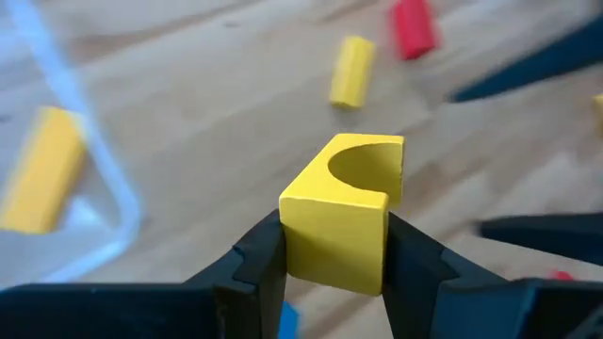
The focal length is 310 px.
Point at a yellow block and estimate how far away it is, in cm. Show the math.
Position in the image: (335, 201)
Edges: (281, 193), (387, 216)
Apparent size = √((387 − 281)² + (216 − 193)²) = 108 px
Actual size ≈ 3.0 cm
Depth = focal length × actual size / apparent size = 310 × 3.0 / 108 = 8.6 cm
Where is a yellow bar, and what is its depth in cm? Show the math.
Position in the image: (352, 67)
Edges: (336, 68), (368, 75)
Apparent size = √((368 − 336)² + (75 − 68)²) = 33 px
Actual size ≈ 3.4 cm
Depth = focal length × actual size / apparent size = 310 × 3.4 / 33 = 31.9 cm
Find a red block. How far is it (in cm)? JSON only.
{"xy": [413, 27], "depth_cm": 31.3}
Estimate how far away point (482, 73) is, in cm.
37.2
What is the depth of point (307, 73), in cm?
30.4
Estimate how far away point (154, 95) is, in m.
0.261
